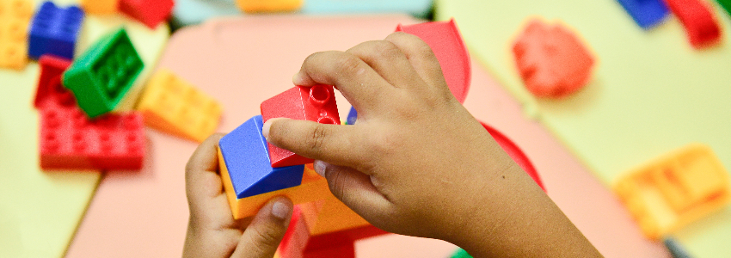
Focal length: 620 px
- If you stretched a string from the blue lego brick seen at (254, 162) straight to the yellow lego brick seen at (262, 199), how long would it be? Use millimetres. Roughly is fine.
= 20
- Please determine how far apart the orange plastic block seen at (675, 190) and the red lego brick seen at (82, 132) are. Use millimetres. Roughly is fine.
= 347
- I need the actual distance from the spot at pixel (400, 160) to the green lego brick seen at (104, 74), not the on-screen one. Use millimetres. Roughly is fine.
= 194
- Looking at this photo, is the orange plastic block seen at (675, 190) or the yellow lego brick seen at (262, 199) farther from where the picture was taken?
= orange plastic block
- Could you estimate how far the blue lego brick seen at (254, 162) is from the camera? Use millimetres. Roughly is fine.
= 257
